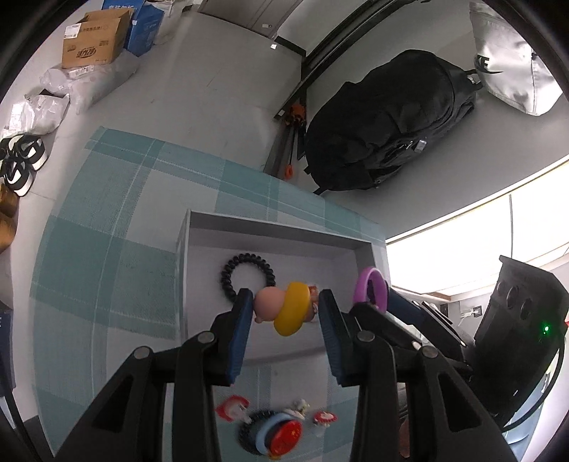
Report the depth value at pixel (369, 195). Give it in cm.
53.0 cm.

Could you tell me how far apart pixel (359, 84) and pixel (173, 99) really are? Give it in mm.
735 mm.

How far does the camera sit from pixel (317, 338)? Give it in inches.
8.3 in.

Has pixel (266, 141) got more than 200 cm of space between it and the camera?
Nope.

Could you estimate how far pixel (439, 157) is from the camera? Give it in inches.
14.2 in.

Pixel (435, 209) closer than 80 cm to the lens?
Yep.

